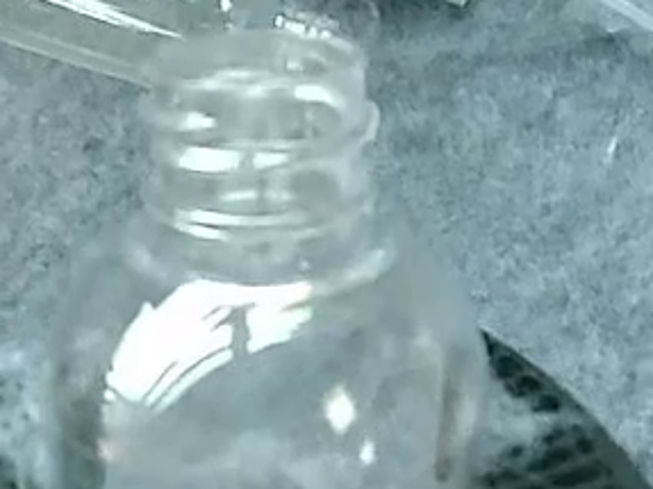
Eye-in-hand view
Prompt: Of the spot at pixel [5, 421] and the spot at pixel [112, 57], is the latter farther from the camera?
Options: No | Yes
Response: Yes

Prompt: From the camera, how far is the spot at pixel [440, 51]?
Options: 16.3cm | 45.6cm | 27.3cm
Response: 27.3cm

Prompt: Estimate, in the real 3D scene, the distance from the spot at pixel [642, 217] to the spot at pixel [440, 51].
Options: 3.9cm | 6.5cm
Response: 6.5cm

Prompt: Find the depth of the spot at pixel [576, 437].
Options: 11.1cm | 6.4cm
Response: 11.1cm

